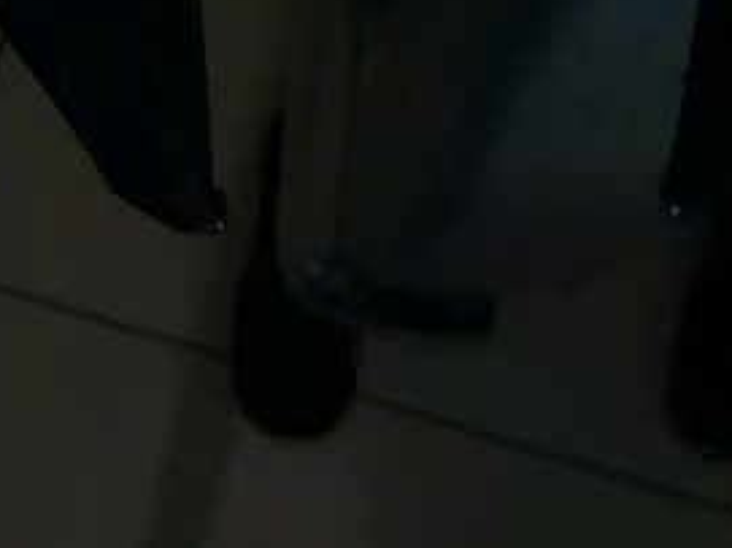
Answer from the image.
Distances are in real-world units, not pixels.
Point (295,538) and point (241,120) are 23.6 centimeters apart.
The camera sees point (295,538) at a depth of 59.1 centimeters.
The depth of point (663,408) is 61.9 centimeters.
